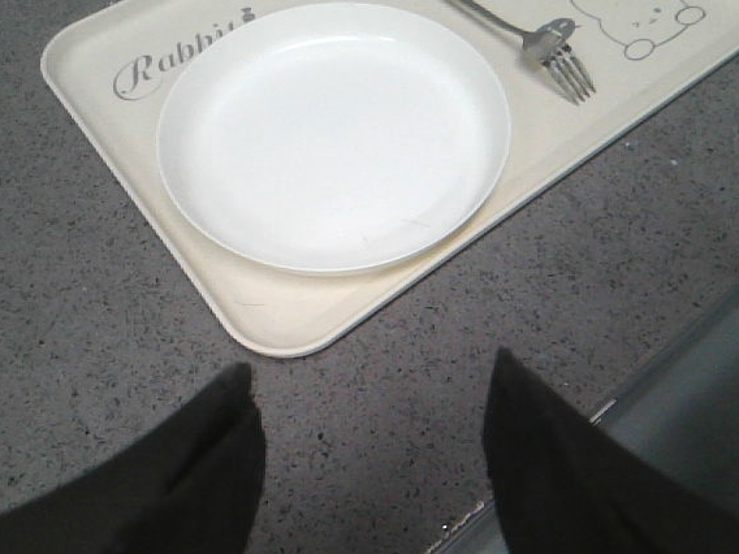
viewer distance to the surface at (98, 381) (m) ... 0.290
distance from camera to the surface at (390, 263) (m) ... 0.298
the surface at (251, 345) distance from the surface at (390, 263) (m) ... 0.074
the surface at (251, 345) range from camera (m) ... 0.287
